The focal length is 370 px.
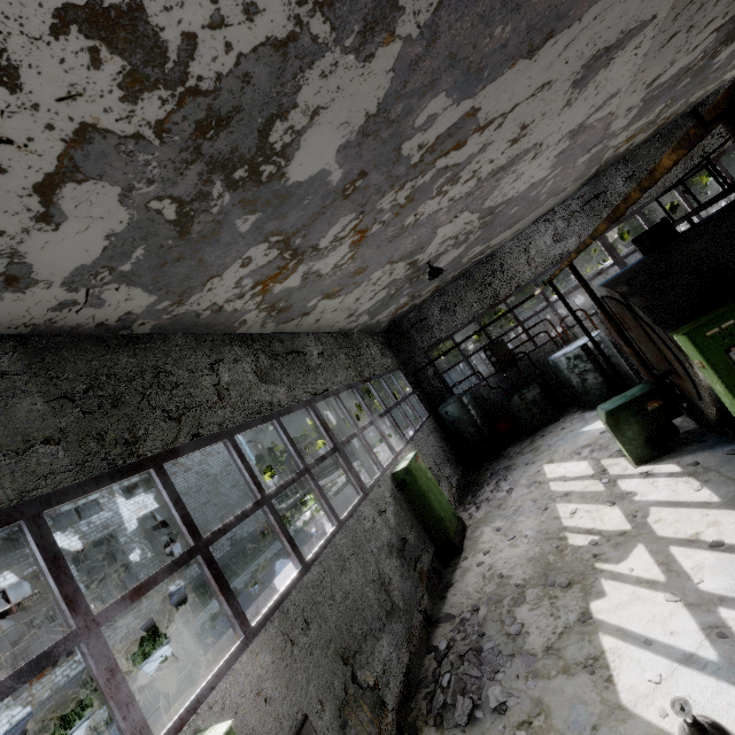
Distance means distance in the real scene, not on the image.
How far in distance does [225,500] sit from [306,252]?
109 ft

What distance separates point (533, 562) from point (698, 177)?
43.1 m

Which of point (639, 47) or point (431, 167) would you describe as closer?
point (431, 167)

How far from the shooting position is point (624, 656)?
14.5ft

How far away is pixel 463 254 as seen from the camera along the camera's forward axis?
12547 mm

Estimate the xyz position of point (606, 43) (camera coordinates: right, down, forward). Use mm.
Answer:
(3708, -5024, 5691)

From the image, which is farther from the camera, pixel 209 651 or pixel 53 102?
pixel 209 651

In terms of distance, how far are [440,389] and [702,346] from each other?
10819 millimetres

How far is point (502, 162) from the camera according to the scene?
7.49 meters

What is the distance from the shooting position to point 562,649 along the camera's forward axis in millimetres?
4992

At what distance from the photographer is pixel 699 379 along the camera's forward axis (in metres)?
6.36

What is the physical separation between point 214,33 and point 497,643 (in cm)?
801

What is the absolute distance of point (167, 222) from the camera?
12.7 ft

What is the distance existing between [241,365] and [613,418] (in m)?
7.93

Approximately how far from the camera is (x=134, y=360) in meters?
5.11

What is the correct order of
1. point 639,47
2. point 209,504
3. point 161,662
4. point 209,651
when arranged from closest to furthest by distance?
point 639,47
point 209,651
point 161,662
point 209,504

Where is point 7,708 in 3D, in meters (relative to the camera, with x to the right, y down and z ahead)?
(-17.11, 16.19, 17.47)

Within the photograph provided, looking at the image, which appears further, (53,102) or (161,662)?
(161,662)

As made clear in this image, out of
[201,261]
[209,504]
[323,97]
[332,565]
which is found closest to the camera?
[323,97]

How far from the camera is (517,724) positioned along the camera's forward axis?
4.43m

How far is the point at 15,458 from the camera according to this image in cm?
343

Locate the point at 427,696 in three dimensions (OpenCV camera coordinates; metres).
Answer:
(0.92, 5.00, 5.59)

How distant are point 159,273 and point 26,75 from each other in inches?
95.4
